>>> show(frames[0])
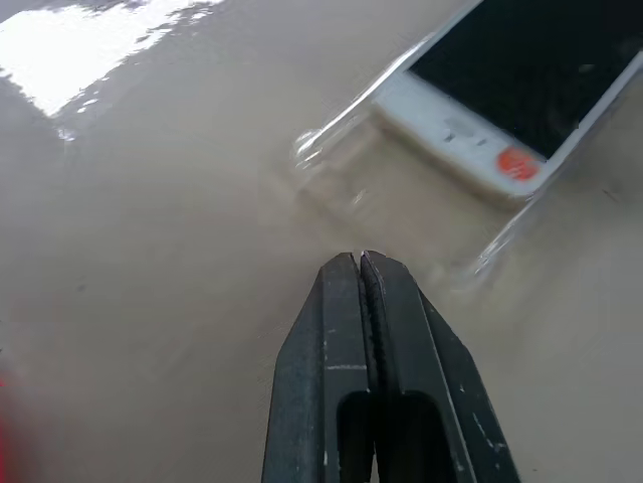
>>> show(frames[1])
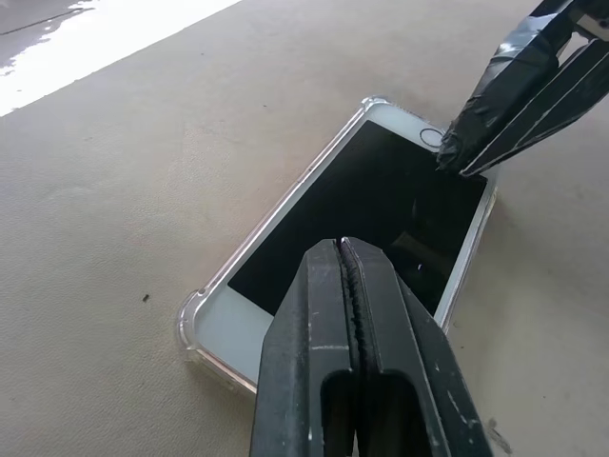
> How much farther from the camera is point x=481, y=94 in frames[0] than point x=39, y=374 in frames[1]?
3.6cm
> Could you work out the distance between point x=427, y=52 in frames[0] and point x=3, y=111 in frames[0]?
~12.9cm
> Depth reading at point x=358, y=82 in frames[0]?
~12.4cm
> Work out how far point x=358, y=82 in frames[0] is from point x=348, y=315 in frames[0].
~8.4cm
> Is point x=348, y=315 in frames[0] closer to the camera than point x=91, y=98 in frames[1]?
yes
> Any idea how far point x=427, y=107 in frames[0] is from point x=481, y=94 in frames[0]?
~1.7cm
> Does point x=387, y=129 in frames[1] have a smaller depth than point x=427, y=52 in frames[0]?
no
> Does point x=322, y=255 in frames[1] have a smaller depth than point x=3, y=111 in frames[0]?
yes
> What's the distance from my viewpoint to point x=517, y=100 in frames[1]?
~11.9cm
